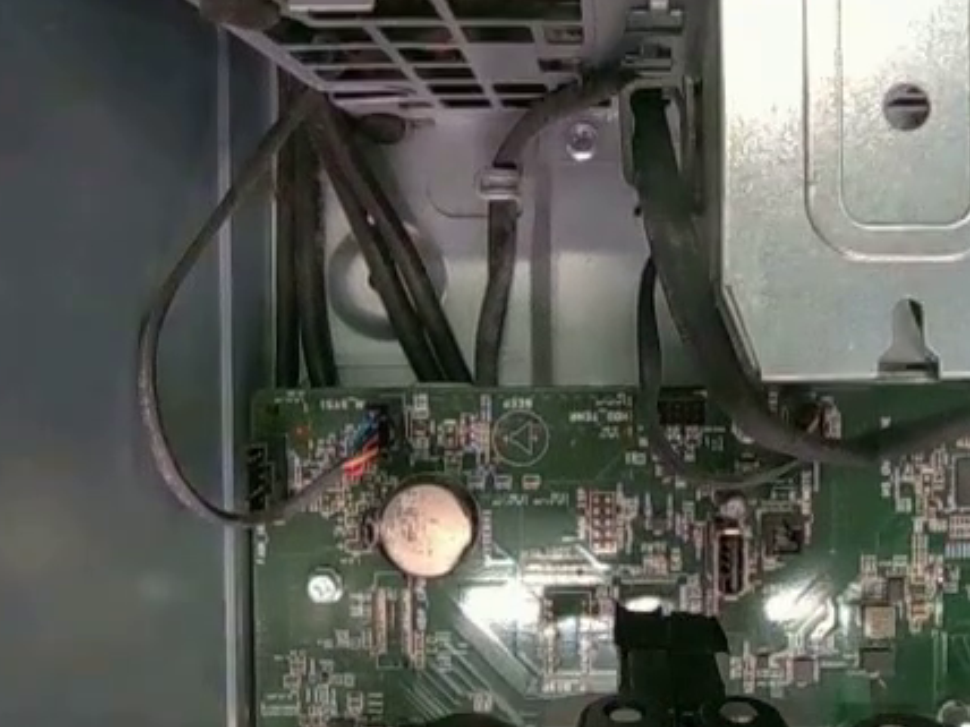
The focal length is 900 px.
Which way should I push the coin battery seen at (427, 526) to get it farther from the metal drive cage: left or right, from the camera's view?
left
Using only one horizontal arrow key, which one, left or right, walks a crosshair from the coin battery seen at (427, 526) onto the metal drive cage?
right
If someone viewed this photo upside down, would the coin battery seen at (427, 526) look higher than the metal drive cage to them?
yes
